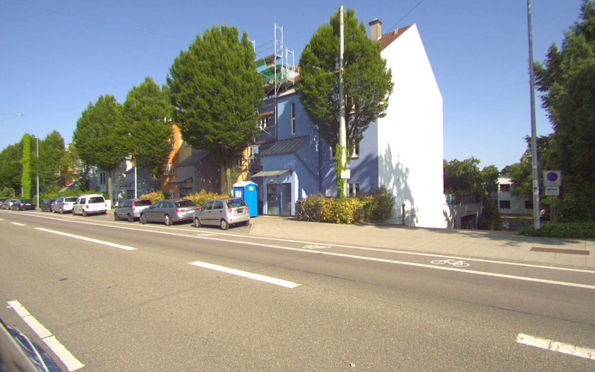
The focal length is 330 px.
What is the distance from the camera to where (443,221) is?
91.0ft

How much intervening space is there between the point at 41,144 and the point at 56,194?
14424mm

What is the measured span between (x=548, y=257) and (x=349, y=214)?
888cm

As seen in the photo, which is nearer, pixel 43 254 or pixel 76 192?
pixel 43 254

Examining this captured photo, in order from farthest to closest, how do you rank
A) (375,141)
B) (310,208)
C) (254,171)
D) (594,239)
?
(254,171) > (375,141) > (310,208) > (594,239)

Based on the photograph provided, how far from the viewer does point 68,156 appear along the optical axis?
5081cm

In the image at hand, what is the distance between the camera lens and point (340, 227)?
1525 cm

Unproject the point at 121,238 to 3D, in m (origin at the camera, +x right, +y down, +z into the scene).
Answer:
(-6.39, 1.86, 12.02)

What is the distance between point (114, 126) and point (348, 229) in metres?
33.2

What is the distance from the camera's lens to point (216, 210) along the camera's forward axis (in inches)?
650

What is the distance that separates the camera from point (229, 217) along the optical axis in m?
15.9

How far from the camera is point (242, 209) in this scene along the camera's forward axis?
53.9ft

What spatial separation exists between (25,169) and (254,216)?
2123 inches

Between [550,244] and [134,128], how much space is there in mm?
29798

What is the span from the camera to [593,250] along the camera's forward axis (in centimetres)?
846

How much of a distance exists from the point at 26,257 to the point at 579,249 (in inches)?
561

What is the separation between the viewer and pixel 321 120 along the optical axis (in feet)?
57.9

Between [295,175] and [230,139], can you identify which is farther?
[230,139]

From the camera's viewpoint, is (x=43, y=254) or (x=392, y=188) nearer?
(x=43, y=254)

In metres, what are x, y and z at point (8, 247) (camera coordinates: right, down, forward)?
(-8.83, 1.84, 10.11)

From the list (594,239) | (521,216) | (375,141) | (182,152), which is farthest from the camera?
(521,216)

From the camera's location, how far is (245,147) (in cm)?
2725

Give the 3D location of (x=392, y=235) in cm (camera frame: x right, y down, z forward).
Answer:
(368, 186, 1277)
